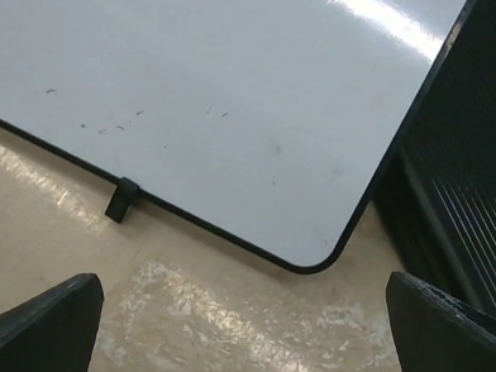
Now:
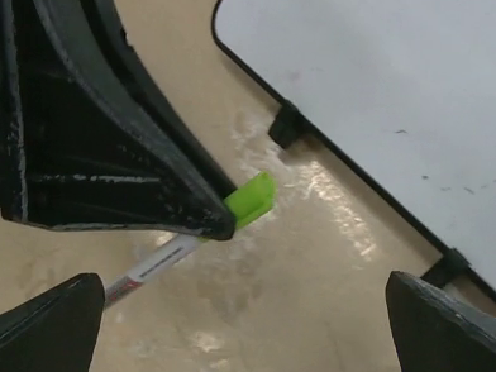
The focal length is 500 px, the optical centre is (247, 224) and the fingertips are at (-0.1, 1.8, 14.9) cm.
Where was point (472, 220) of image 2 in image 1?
[131, 151]
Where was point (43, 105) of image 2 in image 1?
out of view
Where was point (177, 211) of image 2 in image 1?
out of view
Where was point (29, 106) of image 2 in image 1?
out of view
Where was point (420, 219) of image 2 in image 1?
[90, 161]
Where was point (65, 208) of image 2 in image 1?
out of view
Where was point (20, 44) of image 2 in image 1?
out of view
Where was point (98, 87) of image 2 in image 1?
out of view
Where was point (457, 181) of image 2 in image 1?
[109, 122]
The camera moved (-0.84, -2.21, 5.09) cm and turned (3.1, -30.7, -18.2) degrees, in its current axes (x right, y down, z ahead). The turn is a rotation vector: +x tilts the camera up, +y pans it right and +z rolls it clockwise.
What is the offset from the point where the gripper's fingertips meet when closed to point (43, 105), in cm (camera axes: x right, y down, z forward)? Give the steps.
Match in image 1: out of view, so can't triangulate
Depth by eye ~ 15.2 cm
Right of the camera = (x - centre x) * depth / focal length = (43 - 247) * 15.2 / 500 = -6.2 cm
Down from the camera = (y - centre y) * depth / focal length = (105 - 224) * 15.2 / 500 = -3.6 cm
Offset = (right, down, depth) - fingertips = (-6.2, -3.6, 15.2) - (-0.1, 1.8, 14.9) = (-6.1, -5.4, 0.3) cm
Between the fingers? no
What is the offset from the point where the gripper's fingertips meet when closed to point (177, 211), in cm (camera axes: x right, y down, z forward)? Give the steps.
Match in image 1: out of view, so can't triangulate
Depth by eye ~ 18.5 cm
Right of the camera = (x - centre x) * depth / focal length = (177 - 247) * 18.5 / 500 = -2.6 cm
Down from the camera = (y - centre y) * depth / focal length = (211 - 224) * 18.5 / 500 = -0.5 cm
Offset = (right, down, depth) - fingertips = (-2.6, -0.5, 18.5) - (-0.1, 1.8, 14.9) = (-2.5, -2.3, 3.6) cm
Between the fingers? no
